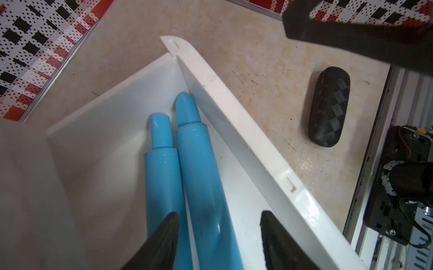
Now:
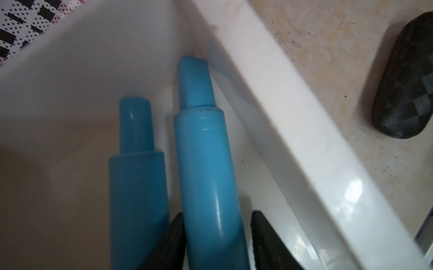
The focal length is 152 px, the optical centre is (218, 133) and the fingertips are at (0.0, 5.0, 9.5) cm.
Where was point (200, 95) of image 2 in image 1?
[192, 115]
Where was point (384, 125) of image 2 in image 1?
[315, 138]
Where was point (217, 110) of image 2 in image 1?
[203, 124]
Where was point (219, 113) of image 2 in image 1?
[204, 126]
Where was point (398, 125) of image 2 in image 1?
[323, 138]
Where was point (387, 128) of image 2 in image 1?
[318, 140]
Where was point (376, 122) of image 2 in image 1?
[311, 137]
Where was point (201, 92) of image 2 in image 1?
[192, 114]
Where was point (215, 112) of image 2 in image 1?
[201, 125]
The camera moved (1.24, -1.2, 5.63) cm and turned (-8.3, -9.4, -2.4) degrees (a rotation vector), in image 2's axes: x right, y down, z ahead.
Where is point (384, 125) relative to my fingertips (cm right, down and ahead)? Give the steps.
In image 1: (315, 138)
Lens distortion: small
With the camera's turn undone = (315, 138) rotated by (8.3, 9.4, 2.4) degrees = (355, 120)
Disparity in x = 355 − 384 = -29 px
Pixels from centre = 355 − 218 = 137 px
Depth = (focal length × move right − pixels from centre × move ahead) / disparity = (152 × 1.24 − 137 × 5.63) / (-29) = (188.48 − 771.31) / (-29) = -582.83 / (-29) = 20.1 cm
Right of the camera = (x − centre x) × depth / focal length = (384 − 218) × 20.1 / 152 = 22.0 cm
Down from the camera = (y − centre y) × depth / focal length = (125 − 133) × 20.1 / 152 = -1.1 cm
Offset = (right, down, depth) − fingertips = (22.0, -1.1, 20.1) − (0.0, 5.0, 9.5) = (22.0, -6.1, 10.6) cm
Would the fingertips close on that exact spot? no
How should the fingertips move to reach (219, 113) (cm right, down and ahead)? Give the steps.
In image 1: (204, 126)
Lens distortion: small, but non-square pixels can throw off triangulation
Estimated depth ≈ 8.6 cm
Right of the camera = (x − centre x) × depth / focal length = (219 − 218) × 8.6 / 152 = 0.1 cm
Down from the camera = (y − centre y) × depth / focal length = (113 − 133) × 8.6 / 152 = -1.1 cm
Offset = (right, down, depth) − fingertips = (0.1, -1.1, 8.6) − (0.0, 5.0, 9.5) = (0.1, -6.1, -0.9) cm
Would the fingertips close on that exact spot? no
